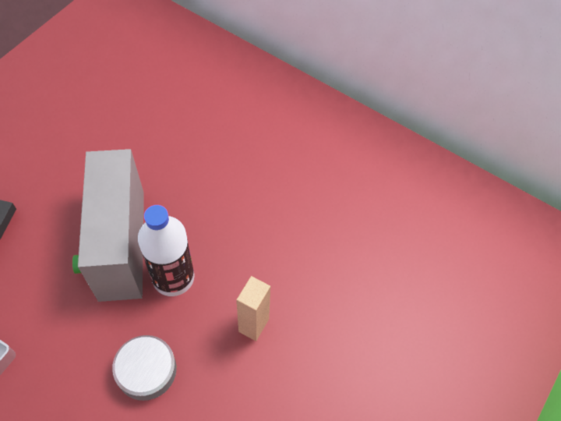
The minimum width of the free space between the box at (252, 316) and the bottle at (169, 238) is 100 mm.
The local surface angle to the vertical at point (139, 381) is 90 deg.
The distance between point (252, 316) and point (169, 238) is 152 mm.
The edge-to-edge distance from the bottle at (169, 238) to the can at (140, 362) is 74 mm.
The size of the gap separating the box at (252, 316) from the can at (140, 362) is 99 mm.
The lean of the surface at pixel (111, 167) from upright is 90 deg.
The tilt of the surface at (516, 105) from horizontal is 90 deg.
